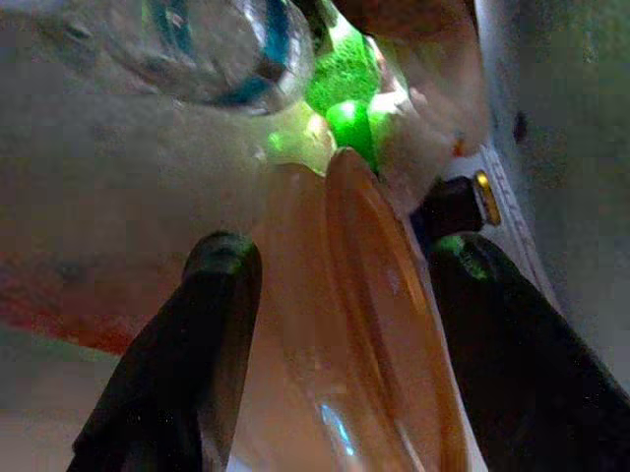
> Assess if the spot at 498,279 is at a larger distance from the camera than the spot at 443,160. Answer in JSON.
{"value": false}
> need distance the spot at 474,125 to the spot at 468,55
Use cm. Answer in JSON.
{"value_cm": 8.8}
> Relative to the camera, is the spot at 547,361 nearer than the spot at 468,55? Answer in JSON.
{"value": true}
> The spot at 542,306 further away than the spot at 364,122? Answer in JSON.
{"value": false}
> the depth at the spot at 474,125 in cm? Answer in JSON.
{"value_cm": 36.6}
